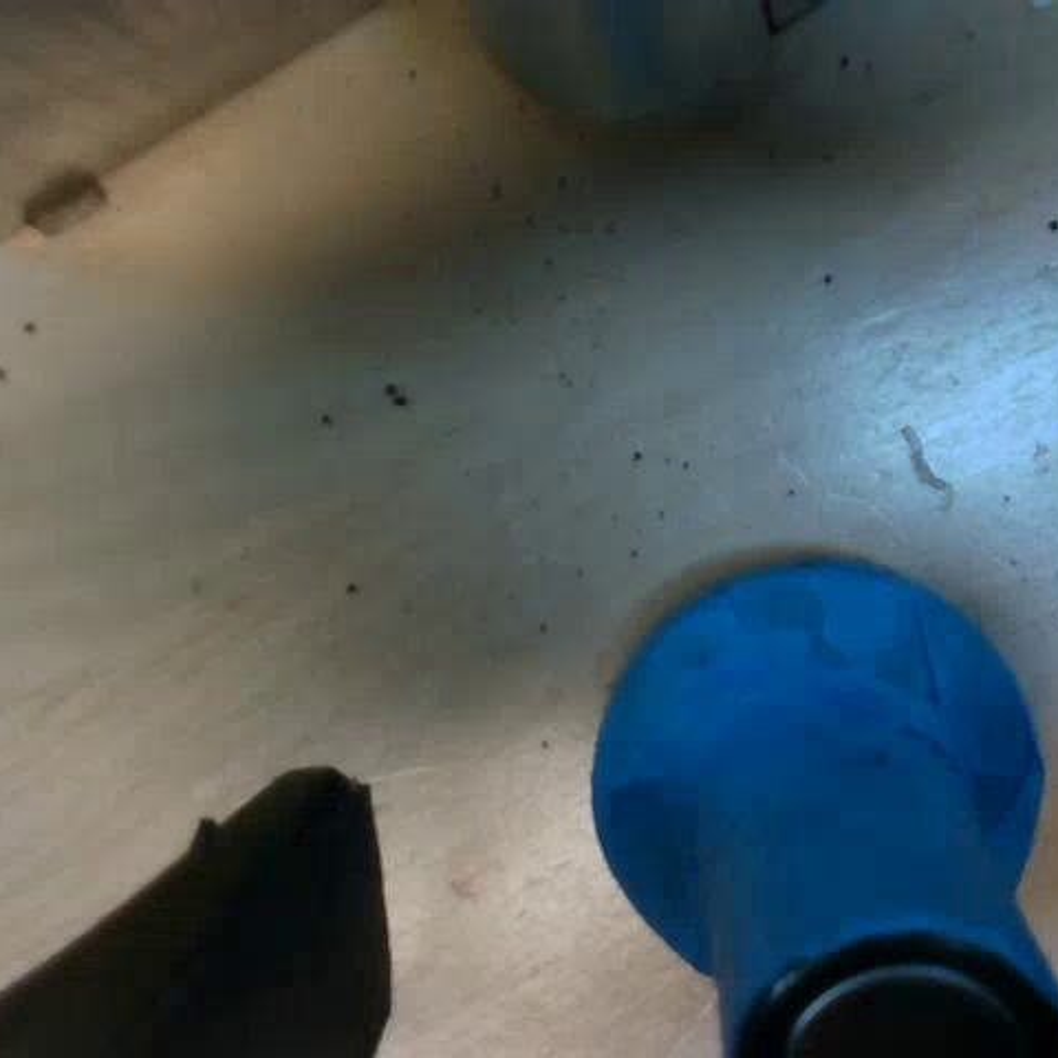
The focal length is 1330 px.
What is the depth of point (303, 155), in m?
0.142
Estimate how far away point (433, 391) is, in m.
0.147
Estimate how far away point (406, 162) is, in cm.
14.3
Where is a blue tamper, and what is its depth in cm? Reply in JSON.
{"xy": [818, 772], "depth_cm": 11.2}
